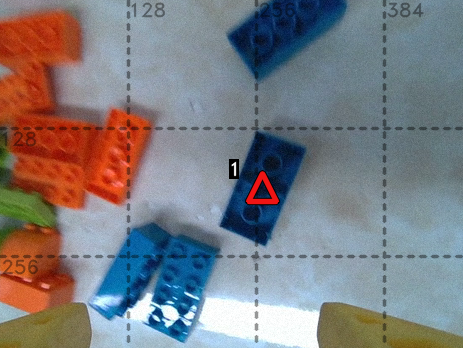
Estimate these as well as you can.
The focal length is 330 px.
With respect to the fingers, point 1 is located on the right.
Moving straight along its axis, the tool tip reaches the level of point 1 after 0.11m.
